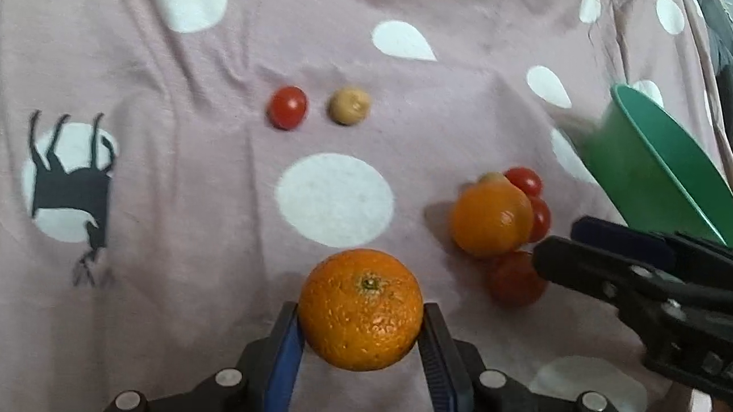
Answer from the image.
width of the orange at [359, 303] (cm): 3.8
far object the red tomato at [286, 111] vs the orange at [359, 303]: red tomato
